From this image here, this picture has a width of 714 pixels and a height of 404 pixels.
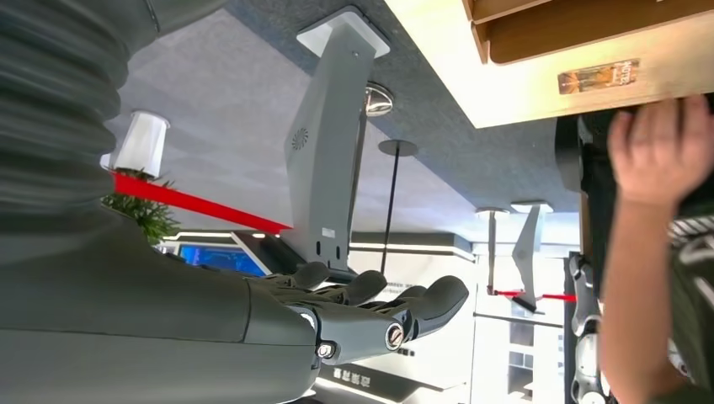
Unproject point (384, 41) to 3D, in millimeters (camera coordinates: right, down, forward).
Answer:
(106, -629, 1479)

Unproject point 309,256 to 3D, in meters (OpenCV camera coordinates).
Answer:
(-0.154, 0.177, 1.213)

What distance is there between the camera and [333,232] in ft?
4.333

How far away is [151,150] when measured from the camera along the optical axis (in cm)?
230.5

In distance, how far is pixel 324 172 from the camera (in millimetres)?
1328

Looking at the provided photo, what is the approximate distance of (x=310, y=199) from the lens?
4.157ft

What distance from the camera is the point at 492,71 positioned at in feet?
1.637

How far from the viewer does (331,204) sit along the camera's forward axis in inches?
52.57

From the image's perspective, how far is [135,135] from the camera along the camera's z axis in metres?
2.259

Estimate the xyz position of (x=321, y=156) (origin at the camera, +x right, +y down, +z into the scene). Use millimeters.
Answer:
(-126, -158, 1319)

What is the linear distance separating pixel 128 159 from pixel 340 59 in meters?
1.583

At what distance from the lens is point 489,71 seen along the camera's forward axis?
500 millimetres

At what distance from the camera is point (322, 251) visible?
1.259 meters
